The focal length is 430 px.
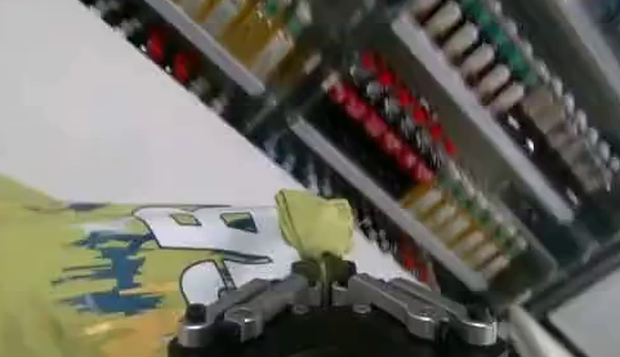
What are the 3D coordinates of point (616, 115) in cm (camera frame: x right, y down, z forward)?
(97.2, -20.1, 136.0)

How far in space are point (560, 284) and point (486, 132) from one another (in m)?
1.61

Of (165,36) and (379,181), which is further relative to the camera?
(379,181)

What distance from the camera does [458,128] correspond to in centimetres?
153.1

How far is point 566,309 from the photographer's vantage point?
2.38 metres

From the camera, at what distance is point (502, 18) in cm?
108.8

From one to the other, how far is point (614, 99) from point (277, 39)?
3.404 ft

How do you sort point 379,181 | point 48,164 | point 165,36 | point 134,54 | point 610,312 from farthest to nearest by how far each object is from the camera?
point 610,312 > point 379,181 > point 165,36 > point 134,54 > point 48,164

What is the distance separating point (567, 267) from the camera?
1.31 meters

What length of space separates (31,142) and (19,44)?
4.55 inches

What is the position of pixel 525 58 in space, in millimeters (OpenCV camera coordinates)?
(572, -319, 1132)

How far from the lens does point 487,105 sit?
1188mm

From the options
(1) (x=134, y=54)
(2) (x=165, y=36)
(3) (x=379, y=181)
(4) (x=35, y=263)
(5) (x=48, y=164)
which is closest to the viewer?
(4) (x=35, y=263)

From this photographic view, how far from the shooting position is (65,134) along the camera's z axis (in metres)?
0.31

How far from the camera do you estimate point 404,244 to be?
4.795ft

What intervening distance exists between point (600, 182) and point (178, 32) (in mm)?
1322

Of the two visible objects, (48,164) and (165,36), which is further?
(165,36)

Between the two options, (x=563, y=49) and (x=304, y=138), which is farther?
(x=563, y=49)

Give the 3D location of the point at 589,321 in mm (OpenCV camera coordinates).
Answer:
(1547, 790, 2412)

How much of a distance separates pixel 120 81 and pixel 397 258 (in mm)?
1132

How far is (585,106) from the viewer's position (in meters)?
1.44

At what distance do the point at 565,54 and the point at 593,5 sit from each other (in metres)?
0.23

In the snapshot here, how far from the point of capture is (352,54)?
942mm
